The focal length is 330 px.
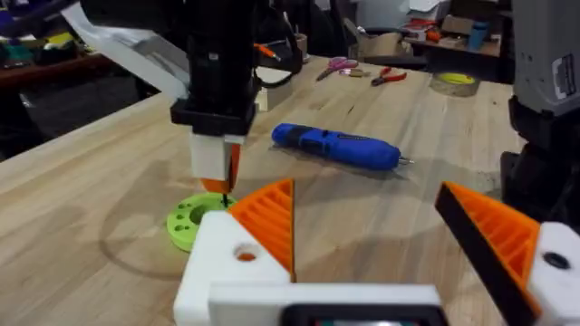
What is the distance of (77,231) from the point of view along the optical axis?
393mm

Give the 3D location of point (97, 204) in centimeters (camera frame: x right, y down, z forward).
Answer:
(-25.0, 5.0, 43.5)

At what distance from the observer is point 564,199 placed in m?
0.385

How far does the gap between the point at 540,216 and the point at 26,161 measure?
28.69 inches

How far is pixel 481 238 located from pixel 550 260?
2.6 centimetres

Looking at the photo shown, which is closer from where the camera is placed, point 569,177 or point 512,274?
point 512,274

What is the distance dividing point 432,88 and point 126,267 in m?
0.740

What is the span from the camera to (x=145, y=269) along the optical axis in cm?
34.8

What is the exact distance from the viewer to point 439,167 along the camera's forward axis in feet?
1.688

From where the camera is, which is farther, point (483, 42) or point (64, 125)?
point (64, 125)

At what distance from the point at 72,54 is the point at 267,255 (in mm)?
1554

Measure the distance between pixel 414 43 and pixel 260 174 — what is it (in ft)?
5.379

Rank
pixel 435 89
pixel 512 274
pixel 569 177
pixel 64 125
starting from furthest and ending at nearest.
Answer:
pixel 64 125, pixel 435 89, pixel 569 177, pixel 512 274

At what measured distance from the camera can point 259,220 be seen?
160 millimetres

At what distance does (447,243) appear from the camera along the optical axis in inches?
15.08

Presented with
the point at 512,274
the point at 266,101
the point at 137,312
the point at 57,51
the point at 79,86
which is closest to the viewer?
the point at 512,274

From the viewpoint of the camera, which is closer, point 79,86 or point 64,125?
point 64,125

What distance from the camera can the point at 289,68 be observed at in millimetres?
815

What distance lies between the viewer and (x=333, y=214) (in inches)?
16.65

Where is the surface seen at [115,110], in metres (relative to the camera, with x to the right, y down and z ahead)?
(-1.450, -0.476, 2.784)

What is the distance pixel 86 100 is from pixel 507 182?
3.323 metres

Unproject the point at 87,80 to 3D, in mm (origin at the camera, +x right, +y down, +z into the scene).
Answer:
(-2053, -887, 3386)

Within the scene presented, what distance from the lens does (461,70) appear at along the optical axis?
190.1cm
